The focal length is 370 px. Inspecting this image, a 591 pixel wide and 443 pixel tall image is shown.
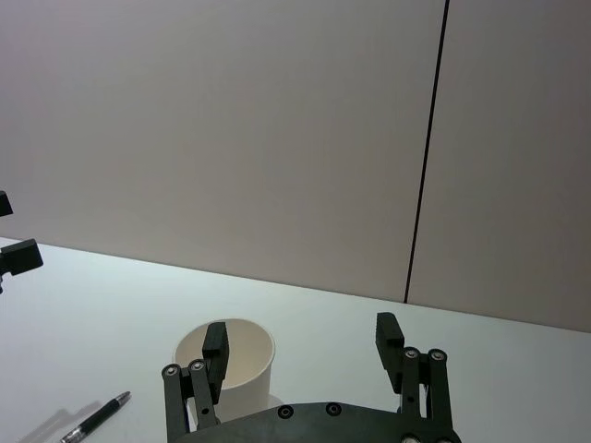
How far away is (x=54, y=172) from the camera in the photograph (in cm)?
67.8

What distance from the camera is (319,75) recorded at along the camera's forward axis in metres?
0.47

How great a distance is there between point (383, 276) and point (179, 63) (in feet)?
1.43

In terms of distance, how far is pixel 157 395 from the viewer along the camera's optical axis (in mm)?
428

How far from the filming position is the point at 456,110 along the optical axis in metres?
0.43

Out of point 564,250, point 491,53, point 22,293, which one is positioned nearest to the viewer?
point 491,53

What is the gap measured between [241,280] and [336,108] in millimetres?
333

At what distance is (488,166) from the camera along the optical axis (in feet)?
1.47

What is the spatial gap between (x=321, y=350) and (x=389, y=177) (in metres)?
0.25

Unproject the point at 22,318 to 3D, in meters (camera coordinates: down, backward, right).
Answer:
(0.147, -0.544, -0.408)

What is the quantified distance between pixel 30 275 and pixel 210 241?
0.33m

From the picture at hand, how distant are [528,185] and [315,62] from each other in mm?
305

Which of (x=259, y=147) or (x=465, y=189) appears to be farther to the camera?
(x=259, y=147)

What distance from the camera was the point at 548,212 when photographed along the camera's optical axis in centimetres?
44.9

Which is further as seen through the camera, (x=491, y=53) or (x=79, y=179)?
(x=79, y=179)

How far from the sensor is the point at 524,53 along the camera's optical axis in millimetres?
389

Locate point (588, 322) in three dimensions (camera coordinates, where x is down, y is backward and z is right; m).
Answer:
(0.138, -0.492, 0.403)

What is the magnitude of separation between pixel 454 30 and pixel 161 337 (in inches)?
21.04

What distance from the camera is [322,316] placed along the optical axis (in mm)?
547

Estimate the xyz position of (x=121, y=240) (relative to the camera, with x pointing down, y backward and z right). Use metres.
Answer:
(0.036, -0.703, -0.333)

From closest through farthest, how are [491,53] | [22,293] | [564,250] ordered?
1. [491,53]
2. [564,250]
3. [22,293]

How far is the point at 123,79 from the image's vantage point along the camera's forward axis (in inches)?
21.73

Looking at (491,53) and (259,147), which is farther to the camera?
(259,147)
